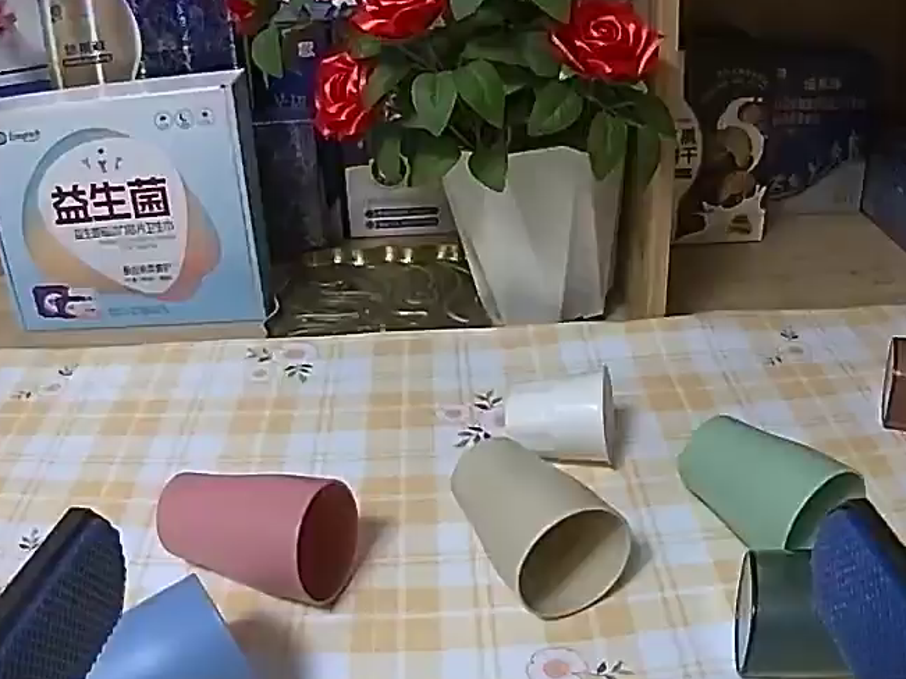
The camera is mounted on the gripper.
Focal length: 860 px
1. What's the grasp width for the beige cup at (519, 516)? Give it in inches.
2.5 in
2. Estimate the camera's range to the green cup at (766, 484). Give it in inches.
17.7 in
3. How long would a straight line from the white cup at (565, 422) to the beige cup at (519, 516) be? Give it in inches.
4.4 in
